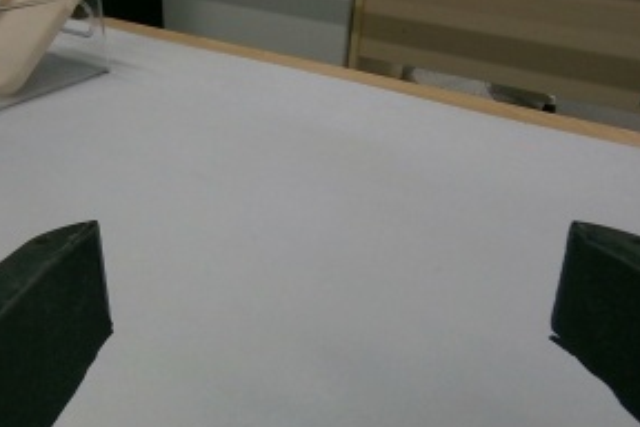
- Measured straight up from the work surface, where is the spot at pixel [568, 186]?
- about 0 mm
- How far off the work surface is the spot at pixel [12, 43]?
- about 36 mm
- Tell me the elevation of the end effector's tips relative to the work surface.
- about 91 mm
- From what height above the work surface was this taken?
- about 160 mm
